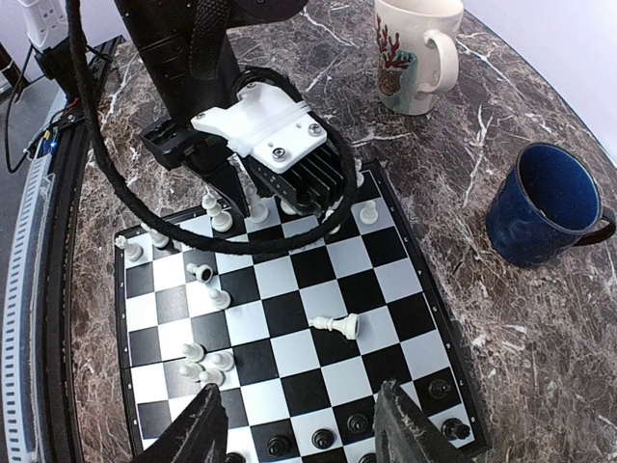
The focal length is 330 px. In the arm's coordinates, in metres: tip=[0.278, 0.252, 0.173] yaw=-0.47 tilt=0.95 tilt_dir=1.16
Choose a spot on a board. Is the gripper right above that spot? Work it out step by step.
Board: pixel (299, 380)
Where the gripper would land: (316, 398)
Gap right in the picture ≈ -0.013 m
Gap up in the picture ≈ 0.014 m
Picture right, in the arm's axes = (cos(yaw), sin(yaw)) = (cos(-0.47), sin(-0.47)) = (0.892, -0.453)
Picture up, in the arm's axes = (-sin(yaw), cos(yaw)) = (0.453, 0.892)
Move = gap right · picture right + gap up · picture up = -0.013 · (0.892, -0.453) + 0.014 · (0.453, 0.892) = (-0.005, 0.018) m
Target = tip + move = (0.278, 0.252) + (-0.005, 0.018) = (0.273, 0.270) m
Distance to move = √((-0.005)² + 0.018²) = 0.019 m
Lined up (within 0.02 m)? 0.019 < 0.02, so yes
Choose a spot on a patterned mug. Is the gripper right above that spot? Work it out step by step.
Patterned mug: pixel (416, 29)
Where the gripper would land: (316, 398)
Gap right in the picture ≈ 0.106 m
Gap up in the picture ≈ 0.288 m
Picture right, in the arm's axes = (cos(yaw), sin(yaw)) = (cos(-0.47), sin(-0.47)) = (0.892, -0.453)
Picture up, in the arm's axes = (-sin(yaw), cos(yaw)) = (0.453, 0.892)
Move = gap right · picture right + gap up · picture up = 0.106 · (0.892, -0.453) + 0.288 · (0.453, 0.892) = (0.225, 0.209) m
Target = tip + move = (0.278, 0.252) + (0.225, 0.209) = (0.503, 0.461) m
Distance to move = √(0.225² + 0.209²) = 0.307 m
Lined up (within 0.02 m)? 0.307 ≥ 0.02, so no
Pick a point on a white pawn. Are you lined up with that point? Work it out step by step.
White pawn: pixel (133, 251)
Where the gripper would land: (316, 398)
Gap right in the picture ≈ -0.170 m
Gap up in the picture ≈ 0.123 m
Picture right, in the arm's axes = (cos(yaw), sin(yaw)) = (cos(-0.47), sin(-0.47)) = (0.892, -0.453)
Picture up, in the arm's axes = (-sin(yaw), cos(yaw)) = (0.453, 0.892)
Move = gap right · picture right + gap up · picture up = -0.170 · (0.892, -0.453) + 0.123 · (0.453, 0.892) = (-0.096, 0.187) m
Target = tip + move = (0.278, 0.252) + (-0.096, 0.187) = (0.182, 0.439) m
Distance to move = √((-0.096)² + 0.187²) = 0.210 m
Lined up (within 0.02 m)? 0.210 ≥ 0.02, so no
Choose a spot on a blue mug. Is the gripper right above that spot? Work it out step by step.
Blue mug: pixel (549, 174)
Where the gripper would land: (316, 398)
Gap right in the picture ≈ 0.222 m
Gap up in the picture ≈ 0.163 m
Picture right, in the arm's axes = (cos(yaw), sin(yaw)) = (cos(-0.47), sin(-0.47)) = (0.892, -0.453)
Picture up, in the arm's axes = (-sin(yaw), cos(yaw)) = (0.453, 0.892)
Move = gap right · picture right + gap up · picture up = 0.222 · (0.892, -0.453) + 0.163 · (0.453, 0.892) = (0.272, 0.045) m
Target = tip + move = (0.278, 0.252) + (0.272, 0.045) = (0.550, 0.297) m
Distance to move = √(0.272² + 0.045²) = 0.276 m
Lined up (within 0.02 m)? 0.276 ≥ 0.02, so no
